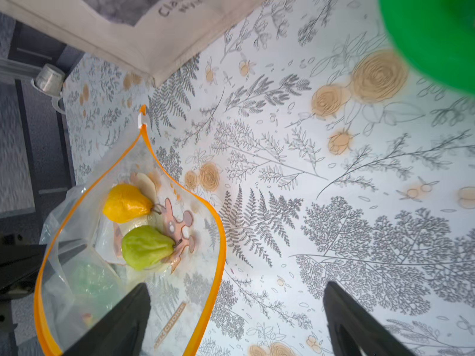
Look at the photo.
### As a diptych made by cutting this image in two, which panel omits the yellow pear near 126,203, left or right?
right

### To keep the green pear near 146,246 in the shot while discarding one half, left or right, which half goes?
right

